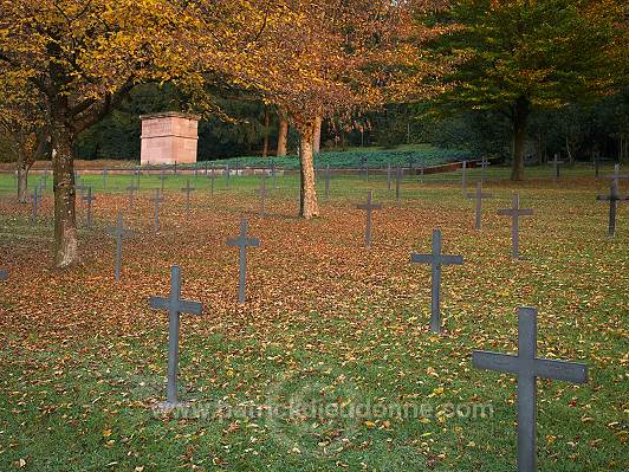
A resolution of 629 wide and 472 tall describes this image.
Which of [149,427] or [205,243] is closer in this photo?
[149,427]

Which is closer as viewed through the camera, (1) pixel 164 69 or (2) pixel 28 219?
(1) pixel 164 69

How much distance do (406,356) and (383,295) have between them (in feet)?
11.1

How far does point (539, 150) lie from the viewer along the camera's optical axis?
4570 centimetres

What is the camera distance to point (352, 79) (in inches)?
845

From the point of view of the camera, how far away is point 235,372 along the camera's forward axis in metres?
8.42

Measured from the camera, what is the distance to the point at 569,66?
3184cm

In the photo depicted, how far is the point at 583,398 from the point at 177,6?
9.53 m

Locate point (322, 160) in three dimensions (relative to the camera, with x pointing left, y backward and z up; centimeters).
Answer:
(-53, -4990, 517)

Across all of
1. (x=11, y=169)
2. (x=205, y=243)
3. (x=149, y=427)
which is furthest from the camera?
(x=11, y=169)

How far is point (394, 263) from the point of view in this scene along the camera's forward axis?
1474 cm

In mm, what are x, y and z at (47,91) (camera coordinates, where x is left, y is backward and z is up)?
(5206, -14343, 2817)

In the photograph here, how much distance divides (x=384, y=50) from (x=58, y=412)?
54.7 feet

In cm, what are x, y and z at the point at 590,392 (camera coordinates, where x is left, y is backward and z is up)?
(-268, -704, -151)

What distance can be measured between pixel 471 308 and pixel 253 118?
58280 mm

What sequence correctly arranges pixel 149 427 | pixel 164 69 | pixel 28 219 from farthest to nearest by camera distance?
pixel 28 219, pixel 164 69, pixel 149 427

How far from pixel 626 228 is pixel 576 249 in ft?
11.4

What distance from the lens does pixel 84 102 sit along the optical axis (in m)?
14.2

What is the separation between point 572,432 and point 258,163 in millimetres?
44418

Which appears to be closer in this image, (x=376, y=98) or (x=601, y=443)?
(x=601, y=443)

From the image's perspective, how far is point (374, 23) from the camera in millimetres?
21461

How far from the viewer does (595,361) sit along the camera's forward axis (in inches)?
312

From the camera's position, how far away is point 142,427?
7.02m
